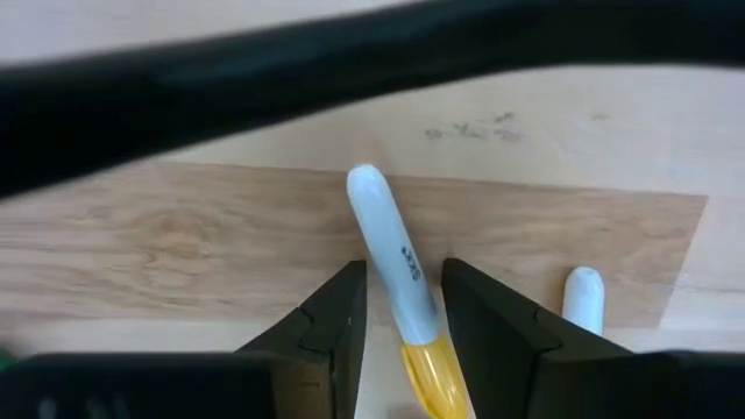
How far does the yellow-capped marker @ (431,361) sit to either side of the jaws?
Right by 6 mm.
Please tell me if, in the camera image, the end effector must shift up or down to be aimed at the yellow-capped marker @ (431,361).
Down.
